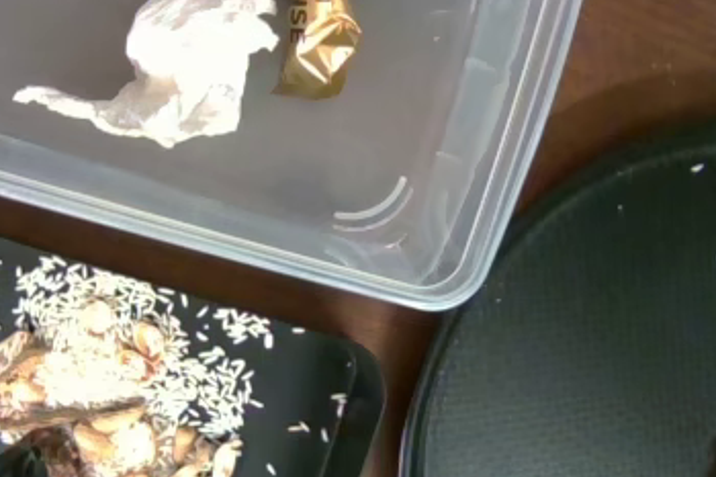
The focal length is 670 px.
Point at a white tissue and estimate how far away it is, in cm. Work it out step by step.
Position in the image: (197, 35)
Edge pixels: (129, 31), (208, 133)
Size in the image = sqrt((208 - 129)^2 + (133 - 31)^2) = 129 px
True size ≈ 5.0 cm
Depth = focal length * true size / size in the image = 670 * 5.0 / 129 = 26.0 cm
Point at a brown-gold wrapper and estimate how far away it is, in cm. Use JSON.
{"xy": [324, 25], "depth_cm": 28.5}
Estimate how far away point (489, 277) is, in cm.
33.7
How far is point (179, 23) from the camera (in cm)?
26.0
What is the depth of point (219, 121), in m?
0.282
